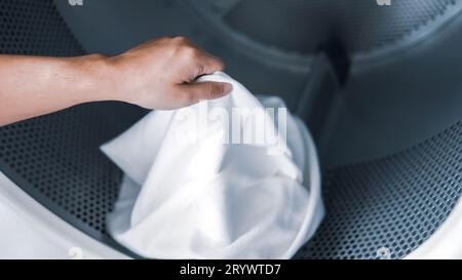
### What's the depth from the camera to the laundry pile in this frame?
About 1.010 metres.

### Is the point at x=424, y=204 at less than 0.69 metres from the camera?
No.

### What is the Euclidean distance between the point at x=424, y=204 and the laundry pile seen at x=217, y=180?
About 0.231 metres.

